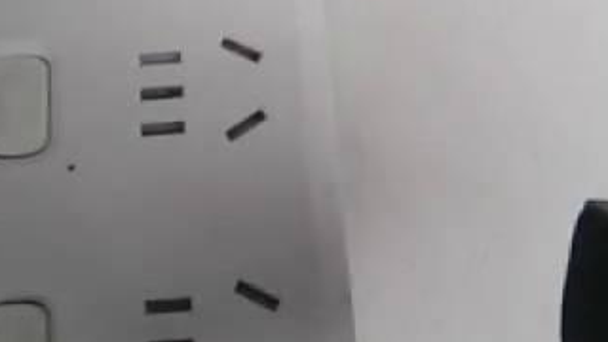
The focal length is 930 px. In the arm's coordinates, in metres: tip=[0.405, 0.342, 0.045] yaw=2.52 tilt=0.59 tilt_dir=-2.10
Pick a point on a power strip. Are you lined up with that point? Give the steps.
Power strip: pixel (151, 208)
Where the gripper would land: (278, 305)
Gap right in the image ≈ -0.020 m
Gap up in the image ≈ 0.015 m
Image right, in the arm's axes = (cos(yaw), sin(yaw)) = (cos(2.52), sin(2.52)) = (-0.813, 0.582)
Image up, in the arm's axes = (-sin(yaw), cos(yaw)) = (-0.582, -0.813)
Move = gap right × image right + gap up × image up = -0.020 × (-0.813, 0.582) + 0.015 × (-0.582, -0.813) = (0.008, -0.024) m
New position = tip + move = (0.405, 0.342) + (0.008, -0.024) = (0.413, 0.318) m
Distance to move = √(0.008² + (-0.024)²) = 0.025 m
Lined up (within 0.02 m)? 0.025 ≥ 0.02, so no
